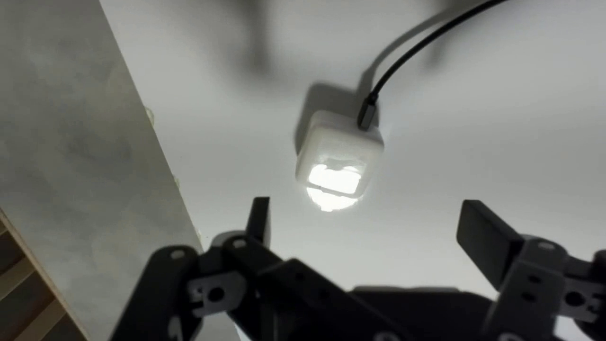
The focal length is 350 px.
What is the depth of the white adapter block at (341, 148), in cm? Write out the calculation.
Real size: about 4.7 cm
Edges: (327, 193), (352, 118)
Size in the image = sqrt((352 - 327)^2 + (193 - 118)^2) = 79 px
Depth = focal length * real size / size in the image = 350 * 4.7 / 79 = 20.8 cm
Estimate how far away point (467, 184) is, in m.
0.239
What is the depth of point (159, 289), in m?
0.092
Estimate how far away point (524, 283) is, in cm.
8.9
